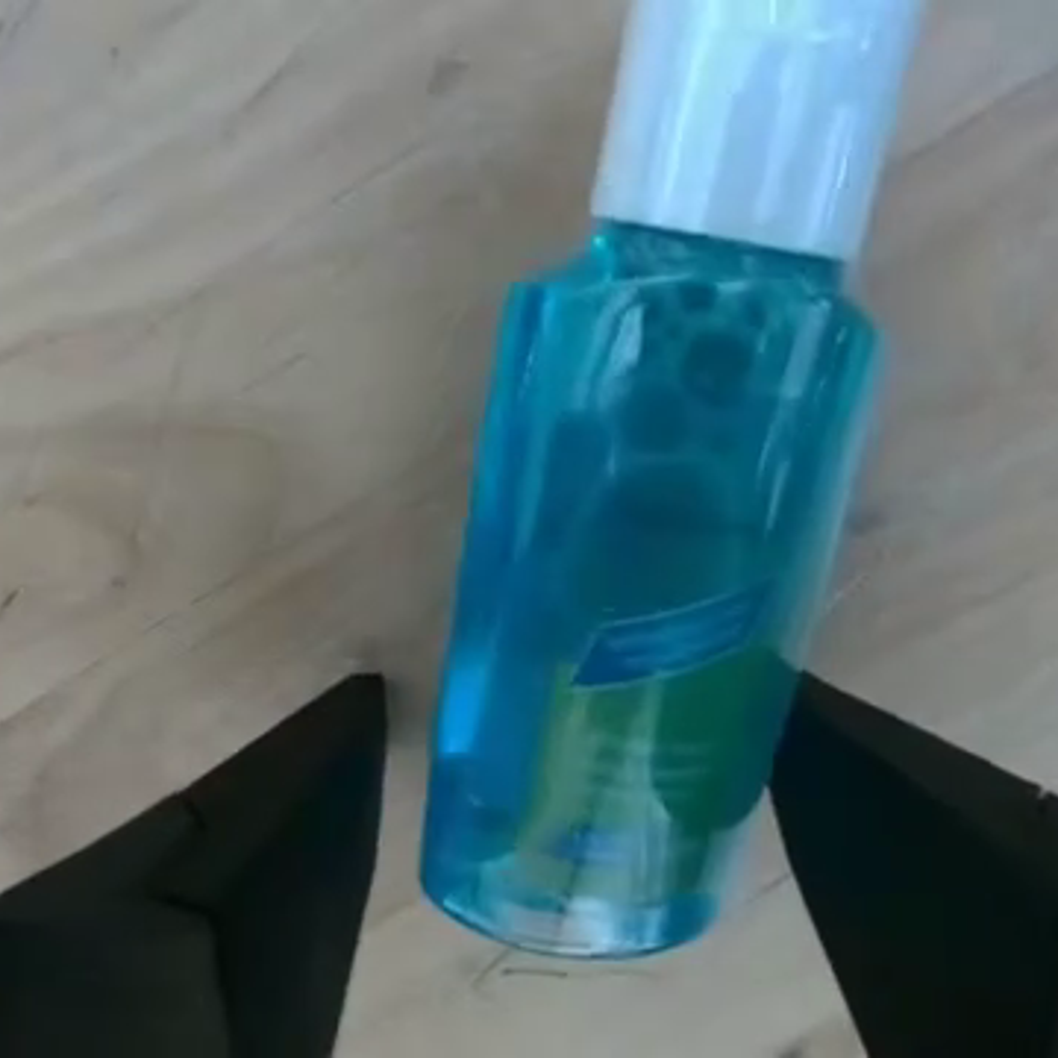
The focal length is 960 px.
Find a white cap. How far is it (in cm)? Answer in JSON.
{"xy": [756, 77], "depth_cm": 6.7}
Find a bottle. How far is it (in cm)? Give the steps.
Location: (680, 398)
Edges: (482, 429), (843, 498)
Span in pixels = sqrt((843 - 482)^2 + (498 - 429)^2) = 368 px
Physical span: about 2.9 cm
Distance from the camera = focal length * physical span / span in pixels = 960 * 2.9 / 368 = 7.6 cm
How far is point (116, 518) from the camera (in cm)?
8.8
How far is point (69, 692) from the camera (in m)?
0.094
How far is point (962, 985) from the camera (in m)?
0.069
